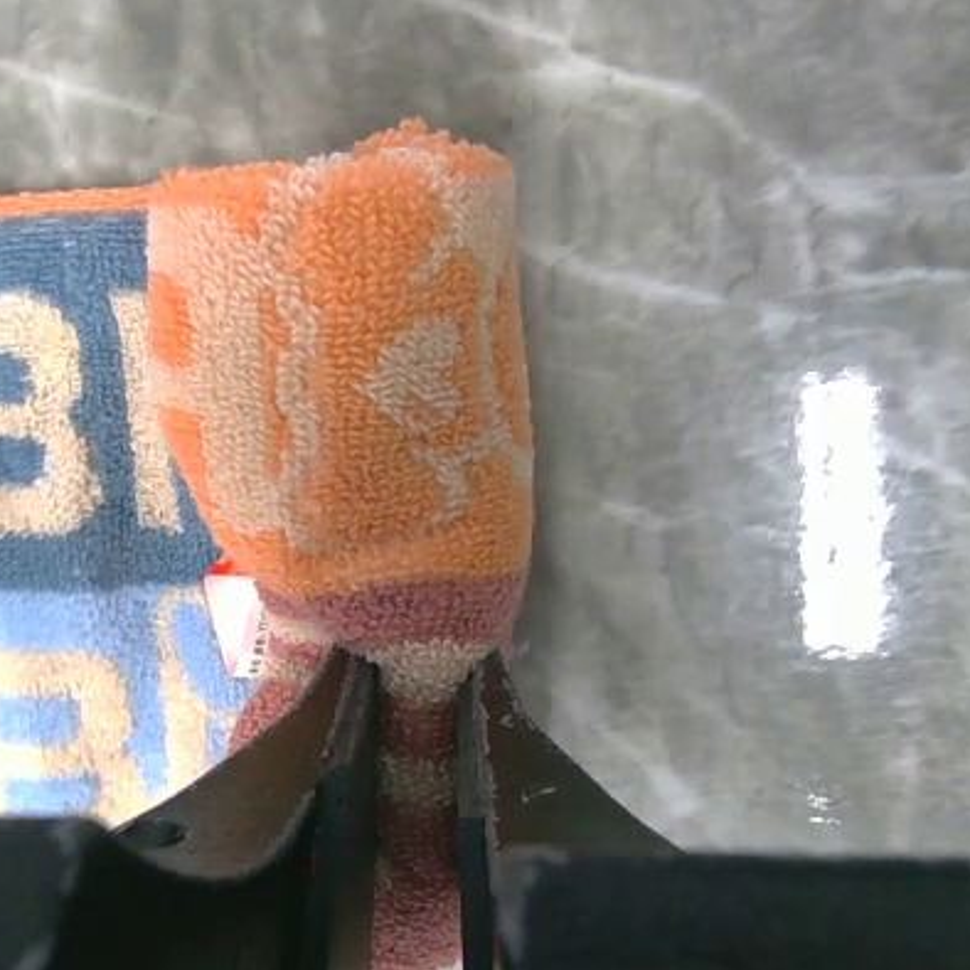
Prompt: How much further along its pointing direction must the tool tip go to reach the level of the short orange-backed roll at (348, 382)? I need it in inches. Number only.
Response: 0.4

Prompt: Which side of the fingers is the short orange-backed roll at (348, 382) on, and how far over? I need it in inches.
Response: left by 0.4

